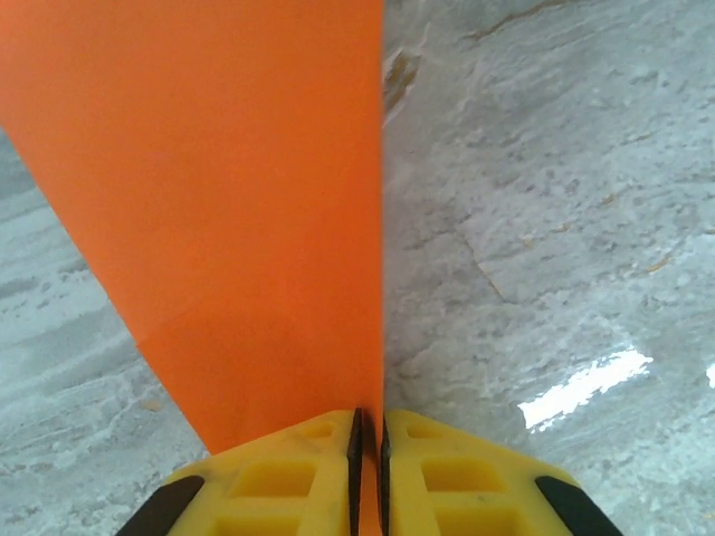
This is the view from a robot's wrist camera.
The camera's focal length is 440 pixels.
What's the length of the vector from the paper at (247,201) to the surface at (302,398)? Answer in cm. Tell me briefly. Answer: My estimate is 4.4cm.
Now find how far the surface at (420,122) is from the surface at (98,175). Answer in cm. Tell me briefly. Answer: That's roughly 7.1cm.
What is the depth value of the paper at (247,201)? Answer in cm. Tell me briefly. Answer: It's about 9.3cm away.
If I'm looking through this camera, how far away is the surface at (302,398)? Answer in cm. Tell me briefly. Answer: About 9.6cm.
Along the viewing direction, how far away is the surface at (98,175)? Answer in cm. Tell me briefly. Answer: About 9.6cm from the camera.
